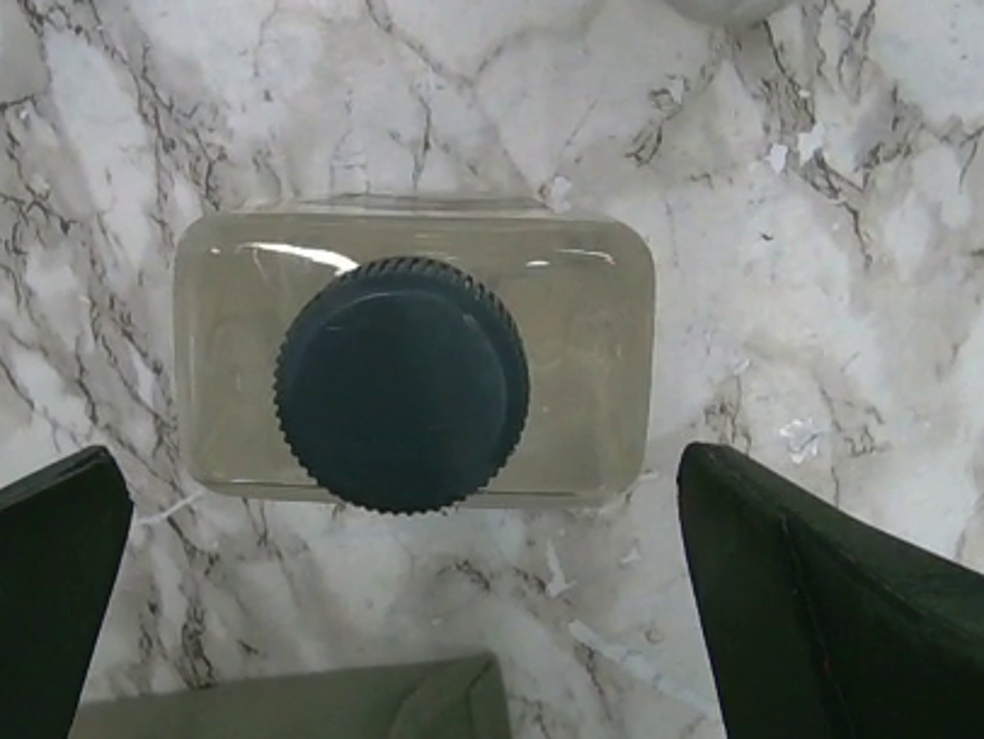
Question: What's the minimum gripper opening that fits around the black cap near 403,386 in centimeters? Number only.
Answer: 3.4

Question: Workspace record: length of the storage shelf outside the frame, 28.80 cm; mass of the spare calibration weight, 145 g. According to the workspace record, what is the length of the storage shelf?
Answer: 28.80 cm

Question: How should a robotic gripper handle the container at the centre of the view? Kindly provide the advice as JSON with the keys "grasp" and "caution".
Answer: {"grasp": "Close the jaws evenly on opposite sides of the body", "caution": "Use moderate force and keep it upright, as the smooth walls may slip"}

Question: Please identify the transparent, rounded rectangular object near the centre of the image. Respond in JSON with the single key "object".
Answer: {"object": "bottle"}

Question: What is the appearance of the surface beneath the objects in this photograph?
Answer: White and grey marble-patterned surface

